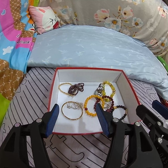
distance from camera to the pale blue quilt at (89, 49):
15 inches
the spot at (85, 49) camera depth:
15 inches
depth order the pink rabbit cushion at (45, 19) vs the striped lilac sheet at (35, 82) - farther:
the pink rabbit cushion
the silver watch at (99, 89) depth:
9 inches
